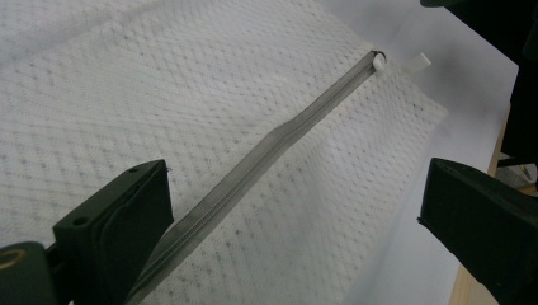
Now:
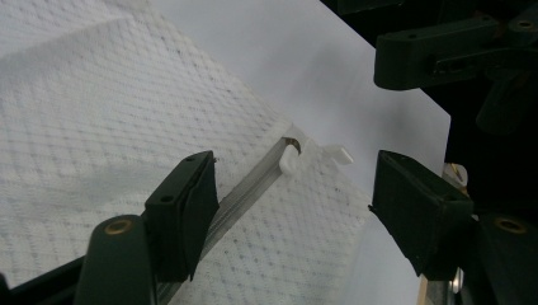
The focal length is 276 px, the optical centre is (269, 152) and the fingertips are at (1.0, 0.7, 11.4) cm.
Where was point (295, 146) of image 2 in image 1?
[382, 55]
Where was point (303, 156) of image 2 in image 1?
[388, 65]
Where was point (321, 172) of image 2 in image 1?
[401, 81]
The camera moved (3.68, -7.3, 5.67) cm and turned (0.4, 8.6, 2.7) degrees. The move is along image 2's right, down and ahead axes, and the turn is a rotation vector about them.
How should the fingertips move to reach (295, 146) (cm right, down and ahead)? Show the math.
In image 1: (382, 55)
Lens distortion: small
Without the rotation = (382, 55) rotated by (-0.4, -8.6, -2.7) degrees = (332, 58)
Parallax in y = 58 - 146 = -88 px
Pixels from centre = 58 - 152 = -94 px
Depth = (focal length * move down - pixels from centre * move ahead) / parallax = (276 * (-7.3) - (-94) * 5.67) / (-88) = (-2014.8 - (-532.98)) / (-88) = -1481.82 / (-88) = 16.8 cm
Right of the camera = (x - centre x) * depth / focal length = (295 - 269) * 16.8 / 276 = 1.6 cm
Down from the camera = (y - centre y) * depth / focal length = (146 - 152) * 16.8 / 276 = -0.4 cm
From the fingertips = (right, down, depth) - fingertips = (1.6, -0.4, 16.8) - (1.0, 0.7, 11.4) = (0.6, -1.1, 5.4) cm
Between the fingers? no
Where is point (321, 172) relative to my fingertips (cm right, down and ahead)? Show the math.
In image 1: (401, 81)
Lens distortion: small
Without the rotation = (401, 81) rotated by (-0.4, -8.6, -2.7) degrees = (350, 82)
Parallax in y = 82 - 172 = -90 px
Pixels from centre = 82 - 152 = -70 px
Depth = (focal length * move down - pixels from centre * move ahead) / parallax = (276 * (-7.3) - (-70) * 5.67) / (-90) = (-2014.8 - (-396.9)) / (-90) = -1617.9 / (-90) = 18.0 cm
Right of the camera = (x - centre x) * depth / focal length = (321 - 269) * 18.0 / 276 = 3.4 cm
Down from the camera = (y - centre y) * depth / focal length = (172 - 152) * 18.0 / 276 = 1.3 cm
From the fingertips = (right, down, depth) - fingertips = (3.4, 1.3, 18.0) - (1.0, 0.7, 11.4) = (2.4, 0.6, 6.6) cm
Between the fingers? no
